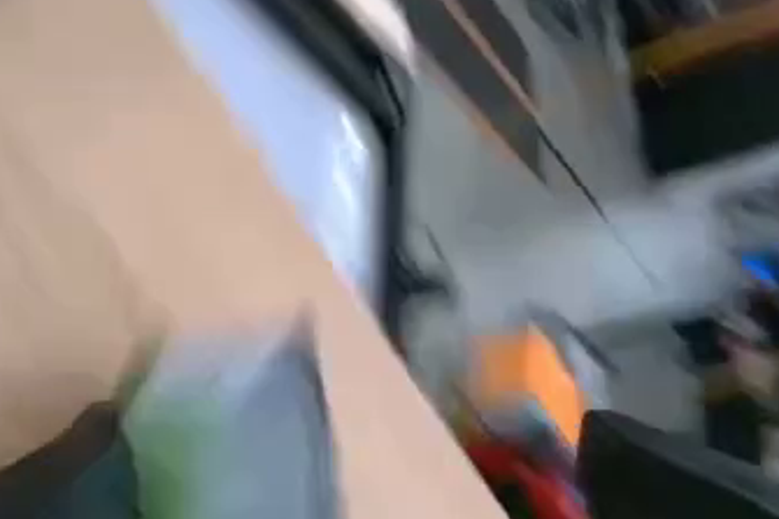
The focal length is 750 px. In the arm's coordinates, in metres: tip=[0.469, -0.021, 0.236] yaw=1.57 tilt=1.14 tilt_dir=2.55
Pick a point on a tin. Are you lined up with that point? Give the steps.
Tin: at (226, 506)
Where the gripper would land if lowered straight down: (275, 464)
Offset right in the image ≈ -0.004 m
Offset up in the image ≈ -0.007 m
Image right, in the arm's axes = (cos(yaw), sin(yaw)) = (cos(1.57), sin(1.57)) = (0.001, 1.000)
Image up, in the arm's axes = (-sin(yaw), cos(yaw)) = (-1.000, 0.001)
Move = offset right × image right + offset up × image up = -0.004 × (0.001, 1.000) + (-0.007) × (-1.000, 0.001) = (0.007, -0.004) m
Target = tip + move = (0.469, -0.021) + (0.007, -0.004) = (0.476, -0.025) m
Distance to move = √(0.007² + (-0.004)²) = 0.008 m
Lined up (within 0.02 m)? 0.008 < 0.02, so yes
